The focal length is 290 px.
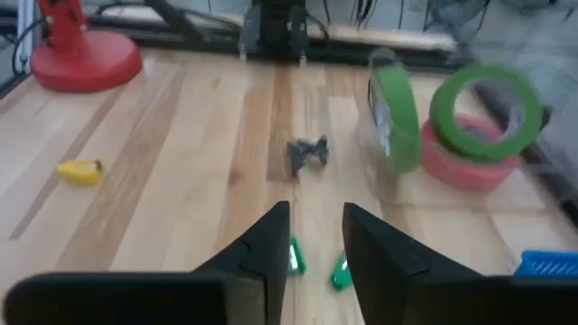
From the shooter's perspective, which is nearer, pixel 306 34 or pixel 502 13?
pixel 306 34

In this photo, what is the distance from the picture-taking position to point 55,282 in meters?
0.035

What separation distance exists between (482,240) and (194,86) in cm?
43.6

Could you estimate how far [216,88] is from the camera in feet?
1.509

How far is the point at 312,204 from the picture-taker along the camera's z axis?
324mm

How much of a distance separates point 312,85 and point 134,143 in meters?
0.285

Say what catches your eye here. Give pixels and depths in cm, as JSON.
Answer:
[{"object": "green tape roll", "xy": [489, 106], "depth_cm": 48.8}, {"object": "red-pink roll", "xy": [470, 167], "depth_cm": 34.8}]

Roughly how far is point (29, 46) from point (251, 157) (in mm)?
388

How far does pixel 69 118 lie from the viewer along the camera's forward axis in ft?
1.251

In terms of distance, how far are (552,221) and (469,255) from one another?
0.129 meters

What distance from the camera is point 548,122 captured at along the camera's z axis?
16.03 inches

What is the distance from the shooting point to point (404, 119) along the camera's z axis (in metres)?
0.276

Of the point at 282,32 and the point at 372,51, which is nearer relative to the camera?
the point at 282,32

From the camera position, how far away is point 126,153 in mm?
351

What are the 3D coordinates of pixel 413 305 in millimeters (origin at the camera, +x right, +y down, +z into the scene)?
(24, 27, 56)

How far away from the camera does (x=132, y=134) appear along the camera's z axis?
0.373 m

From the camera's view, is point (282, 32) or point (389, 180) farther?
point (282, 32)

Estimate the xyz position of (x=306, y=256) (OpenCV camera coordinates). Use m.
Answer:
(0.016, 0.089, 0.282)
